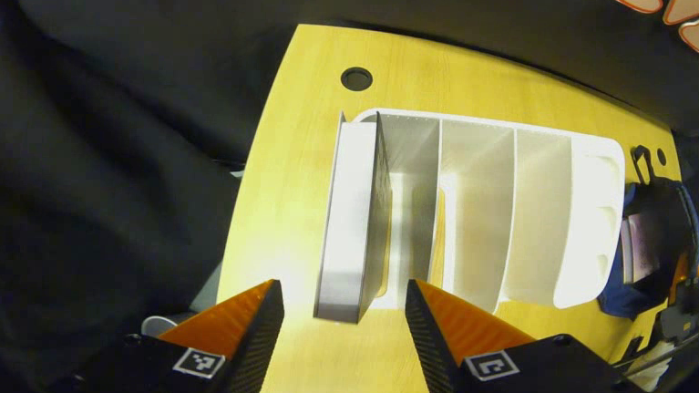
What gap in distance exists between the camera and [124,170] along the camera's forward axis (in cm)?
46.3

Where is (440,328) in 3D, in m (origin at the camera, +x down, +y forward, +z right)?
(0.061, 0.102, 0.036)

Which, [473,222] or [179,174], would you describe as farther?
[179,174]

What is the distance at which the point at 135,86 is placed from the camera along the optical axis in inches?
15.43

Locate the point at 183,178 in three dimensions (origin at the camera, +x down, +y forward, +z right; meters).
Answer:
(-0.044, 0.653, -0.420)

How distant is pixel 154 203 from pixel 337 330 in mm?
529

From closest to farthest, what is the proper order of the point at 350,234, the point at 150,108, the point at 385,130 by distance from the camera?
the point at 350,234 < the point at 385,130 < the point at 150,108

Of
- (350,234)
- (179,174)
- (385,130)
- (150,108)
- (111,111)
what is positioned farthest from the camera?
(179,174)

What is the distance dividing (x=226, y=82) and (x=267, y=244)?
386 mm

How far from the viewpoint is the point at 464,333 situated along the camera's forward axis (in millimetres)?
96

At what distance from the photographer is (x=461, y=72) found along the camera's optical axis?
48.4cm

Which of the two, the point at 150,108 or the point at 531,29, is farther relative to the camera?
the point at 150,108

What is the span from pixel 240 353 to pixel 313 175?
37.3 centimetres

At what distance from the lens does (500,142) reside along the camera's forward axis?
28.9 cm

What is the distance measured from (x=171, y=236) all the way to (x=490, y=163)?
785 mm

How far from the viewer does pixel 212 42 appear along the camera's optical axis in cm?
38.4

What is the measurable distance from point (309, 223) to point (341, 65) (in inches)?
12.94

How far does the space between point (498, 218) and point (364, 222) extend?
0.19m

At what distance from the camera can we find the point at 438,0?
0.31m

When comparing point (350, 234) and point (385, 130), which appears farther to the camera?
point (385, 130)

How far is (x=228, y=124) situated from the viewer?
0.68 metres

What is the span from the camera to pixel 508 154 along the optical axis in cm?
27.1

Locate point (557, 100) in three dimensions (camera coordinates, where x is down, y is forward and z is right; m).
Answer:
(-0.216, 0.469, 0.442)
